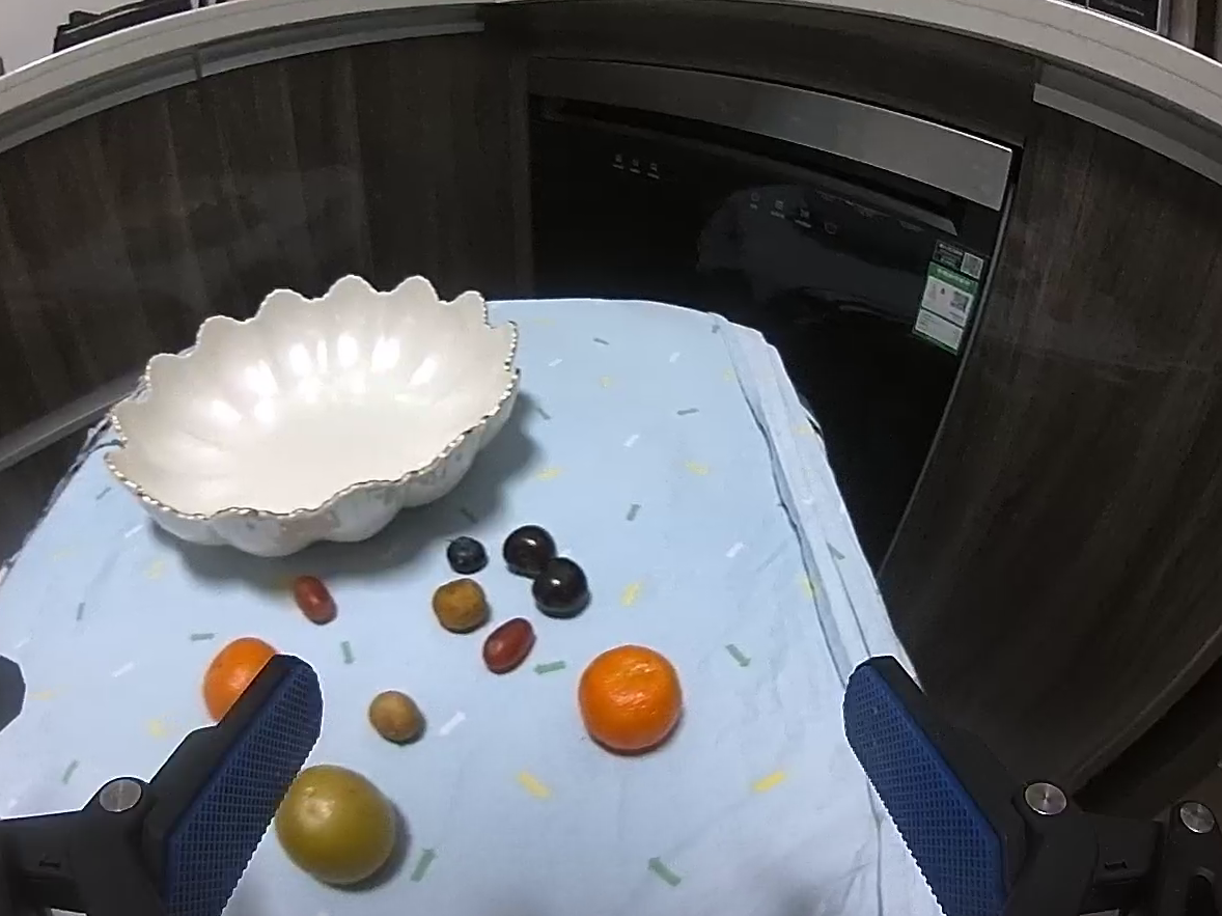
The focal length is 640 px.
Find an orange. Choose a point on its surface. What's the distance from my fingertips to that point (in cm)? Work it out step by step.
Where the fingertips would meet: pixel (587, 647), depth ~ 12.9 cm
Orange: pixel (630, 699), depth ~ 24.7 cm
Ahead = object depth - fingertip depth = 24.7 - 12.9 = 11.8 cm
Right of the fingertips ~ 1.8 cm
Down from the fingertips ~ 5.6 cm
Total distance = sqrt(ahead**2 + right**2 + down**2) = sqrt(11.8**2 + 1.8**2 + 5.6**2) = 13.2 cm
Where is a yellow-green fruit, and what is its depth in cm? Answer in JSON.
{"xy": [337, 822], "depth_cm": 19.3}
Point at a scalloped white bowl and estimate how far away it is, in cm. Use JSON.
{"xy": [283, 517], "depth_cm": 28.8}
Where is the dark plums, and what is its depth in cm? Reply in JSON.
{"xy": [555, 574], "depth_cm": 31.3}
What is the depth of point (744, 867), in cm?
21.1
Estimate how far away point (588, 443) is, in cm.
42.9
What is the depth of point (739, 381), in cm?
47.3
